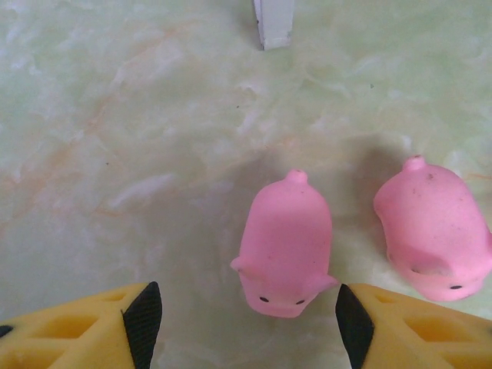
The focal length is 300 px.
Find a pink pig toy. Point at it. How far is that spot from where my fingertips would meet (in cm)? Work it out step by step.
Where the fingertips would meet: pixel (249, 278), depth ≈ 9.5 cm
Pink pig toy: pixel (438, 236), depth ≈ 9.0 cm
Forward = object depth − fingertip depth = 9.0 − 9.5 = -0.5 cm
Right of the fingertips ≈ 5.7 cm
Down from the fingertips ≈ -1.4 cm
Straight-line distance = √(forward² + right² + down²) = √((-0.5)² + 5.7² + (-1.4)²) = 5.9 cm
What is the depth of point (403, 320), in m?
0.068
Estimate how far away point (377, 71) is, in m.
0.129
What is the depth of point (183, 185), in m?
0.126
